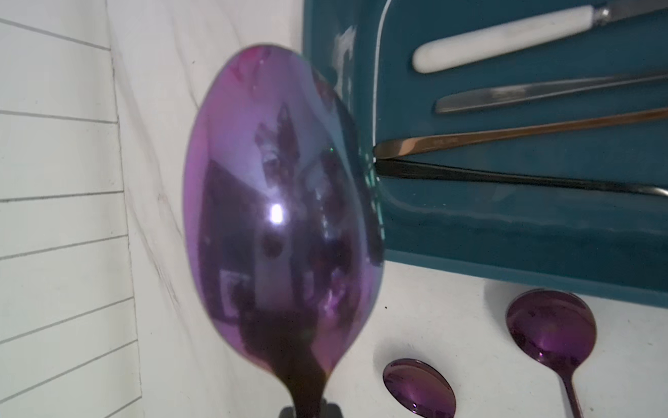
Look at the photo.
Find the distance between point x=663, y=209 and the camera. I need it in cm. Just the number.
Answer:
17
distance from camera to point x=481, y=160 (cm)? Just the number.
Answer:
20
Can you see whether point x=484, y=338 or point x=19, y=270 is farther from the camera?
Answer:
point x=19, y=270
Compute the depth of point x=323, y=379 in camera coordinates. I need it in cm. Just the number.
Answer:
8
Depth estimate for point x=547, y=193, please. I need it in cm. Just the number.
Answer:
19
Estimate, in the real 3D scene, the distance from point x=484, y=338 to point x=73, y=280. I need it in cm. Just the number.
Answer:
41
